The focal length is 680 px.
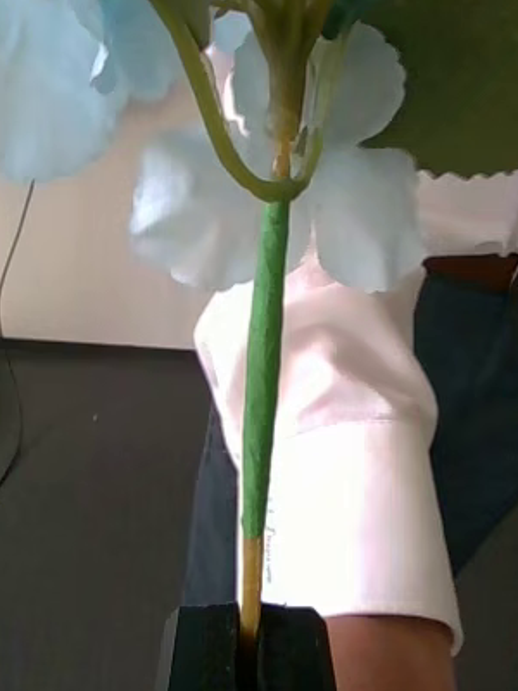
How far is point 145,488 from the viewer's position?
1.58 meters

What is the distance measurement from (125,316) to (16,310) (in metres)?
0.31

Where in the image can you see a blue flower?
(271, 78)

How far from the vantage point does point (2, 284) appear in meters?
1.86

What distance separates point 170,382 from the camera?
1932 mm

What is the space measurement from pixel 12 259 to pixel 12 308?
0.16 m

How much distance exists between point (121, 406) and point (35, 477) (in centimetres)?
32.1

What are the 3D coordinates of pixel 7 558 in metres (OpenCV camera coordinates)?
(-0.499, 0.421, 1.372)

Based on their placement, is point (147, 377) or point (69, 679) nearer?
point (69, 679)

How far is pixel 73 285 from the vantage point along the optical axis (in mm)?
1908

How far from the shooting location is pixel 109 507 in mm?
1521

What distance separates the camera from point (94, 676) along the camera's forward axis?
3.958 feet

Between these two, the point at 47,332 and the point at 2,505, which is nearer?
the point at 2,505

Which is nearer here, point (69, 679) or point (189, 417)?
point (69, 679)

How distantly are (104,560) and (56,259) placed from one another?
33.13 inches

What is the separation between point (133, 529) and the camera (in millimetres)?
1481

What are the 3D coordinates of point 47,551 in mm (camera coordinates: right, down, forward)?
(-428, 416, 1401)

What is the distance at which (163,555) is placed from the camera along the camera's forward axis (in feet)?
4.71
